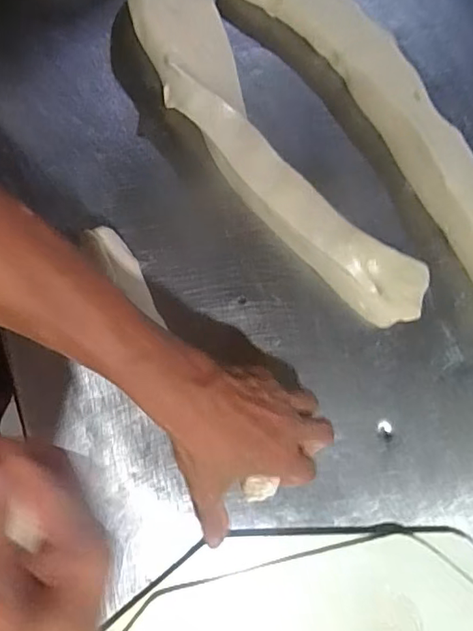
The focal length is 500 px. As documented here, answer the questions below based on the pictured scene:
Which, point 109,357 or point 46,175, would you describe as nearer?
point 109,357

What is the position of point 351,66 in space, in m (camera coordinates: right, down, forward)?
(0.112, -0.254, 0.494)

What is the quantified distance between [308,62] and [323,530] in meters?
0.43

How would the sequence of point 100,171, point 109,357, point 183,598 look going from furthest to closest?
point 100,171 → point 183,598 → point 109,357

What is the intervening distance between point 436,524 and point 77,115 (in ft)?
1.57

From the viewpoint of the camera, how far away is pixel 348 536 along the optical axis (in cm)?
45.0

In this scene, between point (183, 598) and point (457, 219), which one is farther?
point (457, 219)

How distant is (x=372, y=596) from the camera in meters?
0.44

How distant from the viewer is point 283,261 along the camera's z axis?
0.48m

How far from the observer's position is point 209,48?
0.45 metres

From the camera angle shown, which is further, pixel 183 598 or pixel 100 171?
pixel 100 171

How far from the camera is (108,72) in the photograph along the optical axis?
0.47m

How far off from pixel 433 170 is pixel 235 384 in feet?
0.97

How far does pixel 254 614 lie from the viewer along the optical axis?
0.43 metres

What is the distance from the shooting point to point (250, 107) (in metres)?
0.52

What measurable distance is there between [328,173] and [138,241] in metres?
0.20

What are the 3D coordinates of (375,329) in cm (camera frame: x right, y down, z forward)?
(11.8, 0.5, 48.2)

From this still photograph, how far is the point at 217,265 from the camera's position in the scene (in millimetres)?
473

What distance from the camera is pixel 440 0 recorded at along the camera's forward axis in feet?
1.77

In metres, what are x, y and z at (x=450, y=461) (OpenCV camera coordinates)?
(0.171, 0.114, 0.480)

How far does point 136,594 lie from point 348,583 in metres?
0.16

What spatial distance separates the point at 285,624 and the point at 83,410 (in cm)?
22.6

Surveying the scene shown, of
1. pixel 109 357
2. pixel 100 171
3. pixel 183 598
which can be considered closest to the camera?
pixel 109 357
